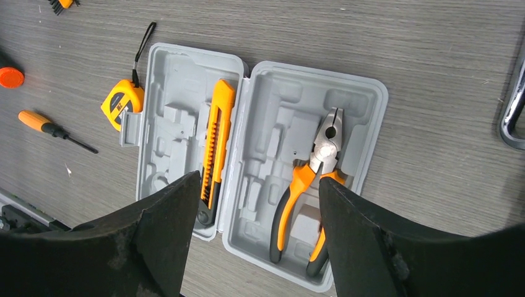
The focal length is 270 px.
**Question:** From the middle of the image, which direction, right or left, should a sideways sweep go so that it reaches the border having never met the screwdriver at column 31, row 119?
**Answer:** Right

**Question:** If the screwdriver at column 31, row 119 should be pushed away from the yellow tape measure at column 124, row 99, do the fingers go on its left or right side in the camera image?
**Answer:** Right

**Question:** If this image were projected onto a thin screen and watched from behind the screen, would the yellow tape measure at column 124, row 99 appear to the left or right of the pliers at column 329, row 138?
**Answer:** Right

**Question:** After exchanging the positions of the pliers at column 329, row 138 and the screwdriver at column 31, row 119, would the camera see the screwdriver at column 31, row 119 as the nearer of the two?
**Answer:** Yes

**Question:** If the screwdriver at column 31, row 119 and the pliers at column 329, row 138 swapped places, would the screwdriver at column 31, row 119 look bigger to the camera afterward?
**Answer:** Yes

